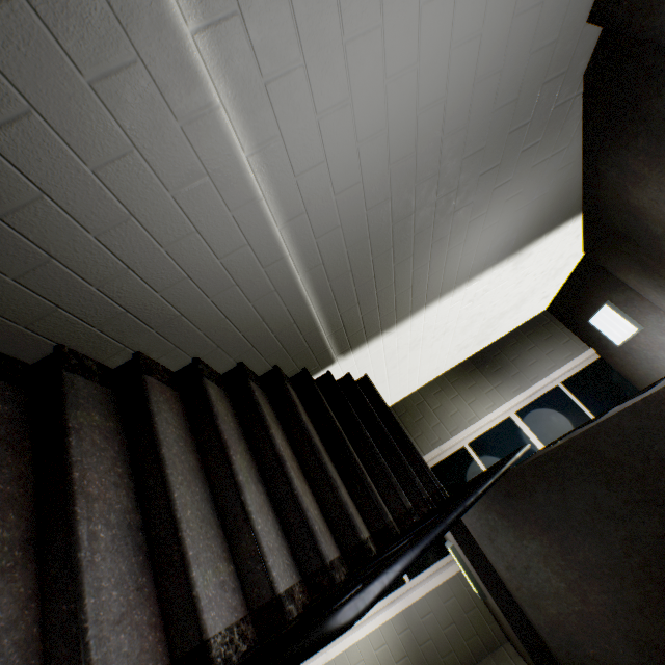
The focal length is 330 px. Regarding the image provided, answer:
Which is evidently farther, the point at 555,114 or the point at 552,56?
the point at 555,114

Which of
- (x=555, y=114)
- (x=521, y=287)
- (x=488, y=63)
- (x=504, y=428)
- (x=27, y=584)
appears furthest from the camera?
(x=504, y=428)

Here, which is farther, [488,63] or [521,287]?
[521,287]

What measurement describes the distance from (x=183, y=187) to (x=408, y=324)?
2500mm

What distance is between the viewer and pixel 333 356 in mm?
3055

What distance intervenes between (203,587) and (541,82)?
2911 millimetres

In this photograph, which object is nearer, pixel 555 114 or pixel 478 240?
pixel 555 114

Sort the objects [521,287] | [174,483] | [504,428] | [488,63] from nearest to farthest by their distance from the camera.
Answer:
[174,483] < [488,63] < [521,287] < [504,428]

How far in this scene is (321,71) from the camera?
48.9 inches

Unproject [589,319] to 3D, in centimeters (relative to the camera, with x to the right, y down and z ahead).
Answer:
(373, -19, 482)

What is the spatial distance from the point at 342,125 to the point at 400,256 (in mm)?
1103

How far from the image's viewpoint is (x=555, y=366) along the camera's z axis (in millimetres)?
5164

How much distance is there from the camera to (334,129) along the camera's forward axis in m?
1.44

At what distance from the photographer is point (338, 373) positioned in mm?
3393

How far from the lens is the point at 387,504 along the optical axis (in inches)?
103

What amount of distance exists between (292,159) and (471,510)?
2.96 m

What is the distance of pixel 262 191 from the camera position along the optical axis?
1489 millimetres

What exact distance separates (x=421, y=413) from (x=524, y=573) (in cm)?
278

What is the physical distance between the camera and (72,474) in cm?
124

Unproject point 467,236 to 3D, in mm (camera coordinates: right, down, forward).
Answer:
(1066, -762, 2635)

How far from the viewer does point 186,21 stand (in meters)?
0.97

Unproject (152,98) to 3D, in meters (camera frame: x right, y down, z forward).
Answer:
(-0.58, -0.75, 1.06)

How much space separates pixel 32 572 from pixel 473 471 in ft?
16.4
